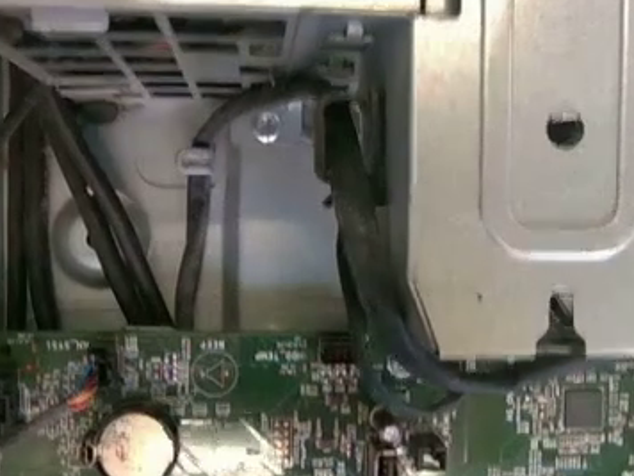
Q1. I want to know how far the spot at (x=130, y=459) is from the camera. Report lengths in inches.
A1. 7in

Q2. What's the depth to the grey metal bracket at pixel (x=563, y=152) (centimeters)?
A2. 11cm

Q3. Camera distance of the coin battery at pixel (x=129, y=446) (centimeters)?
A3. 18cm

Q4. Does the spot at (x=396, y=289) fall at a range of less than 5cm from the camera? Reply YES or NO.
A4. NO

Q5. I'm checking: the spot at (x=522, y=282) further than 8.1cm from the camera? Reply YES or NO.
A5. YES

